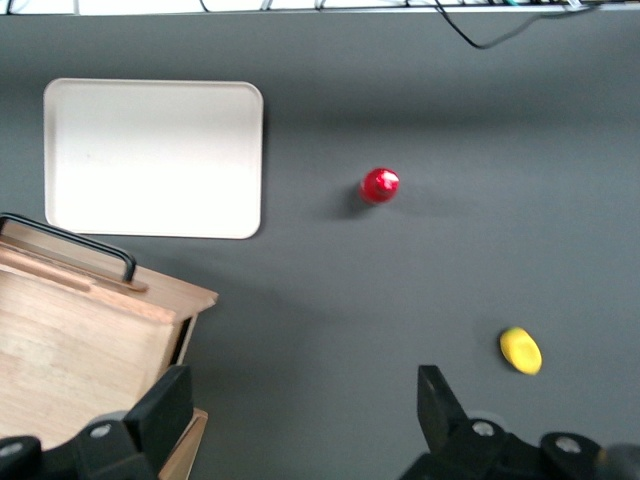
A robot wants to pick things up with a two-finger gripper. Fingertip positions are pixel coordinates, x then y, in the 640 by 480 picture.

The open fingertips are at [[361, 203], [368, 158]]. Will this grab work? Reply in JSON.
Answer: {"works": false, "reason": "slips"}

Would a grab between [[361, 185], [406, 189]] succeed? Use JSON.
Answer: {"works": true}

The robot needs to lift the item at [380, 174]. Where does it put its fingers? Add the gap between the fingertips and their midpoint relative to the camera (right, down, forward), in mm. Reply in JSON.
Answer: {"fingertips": [[358, 185], [409, 181]], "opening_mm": 69, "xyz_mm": [80, -77, 523]}

